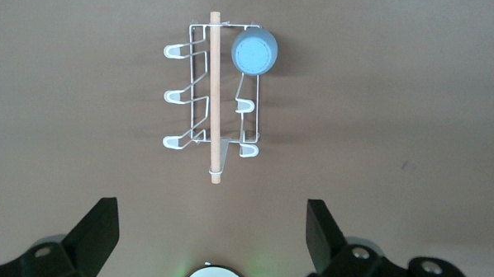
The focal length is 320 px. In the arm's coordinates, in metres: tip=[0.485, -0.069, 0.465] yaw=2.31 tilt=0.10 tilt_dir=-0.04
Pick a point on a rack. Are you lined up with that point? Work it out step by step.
Rack: at (211, 96)
Where the gripper would land: (240, 106)
Gap right in the picture ≈ -0.040 m
Gap up in the picture ≈ 0.017 m
Picture right, in the arm's axes = (cos(yaw), sin(yaw)) = (cos(2.31), sin(2.31)) = (-0.674, 0.739)
Picture up, in the arm's axes = (-sin(yaw), cos(yaw)) = (-0.739, -0.674)
Move = gap right × picture right + gap up × picture up = -0.040 × (-0.674, 0.739) + 0.017 × (-0.739, -0.674) = (0.014, -0.041) m
New position = tip + move = (0.485, -0.069) + (0.014, -0.041) = (0.499, -0.110) m
Distance to move = √(0.014² + (-0.041)²) = 0.043 m
Lined up (within 0.02 m)? 0.043 ≥ 0.02, so no
